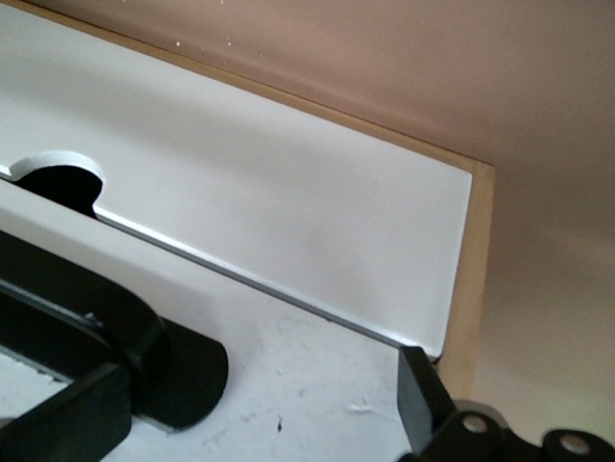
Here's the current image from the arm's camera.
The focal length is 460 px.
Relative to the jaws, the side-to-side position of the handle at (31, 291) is 6.6 cm left.
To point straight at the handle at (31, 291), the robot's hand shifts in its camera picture up.
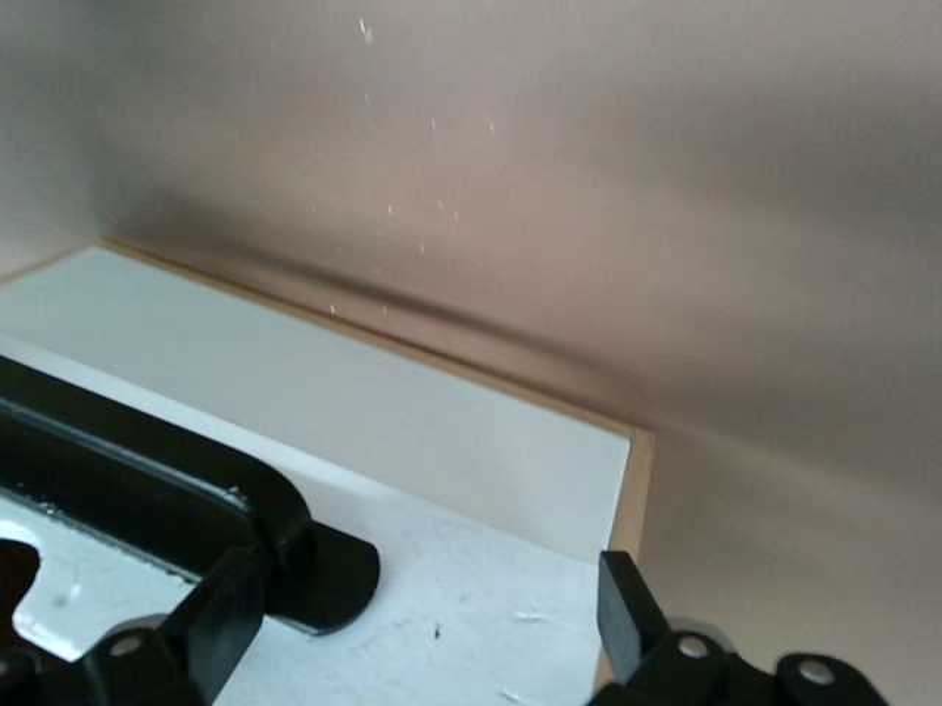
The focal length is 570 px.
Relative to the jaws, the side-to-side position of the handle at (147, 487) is 8.7 cm left.
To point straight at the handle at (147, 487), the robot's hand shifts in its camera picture up.
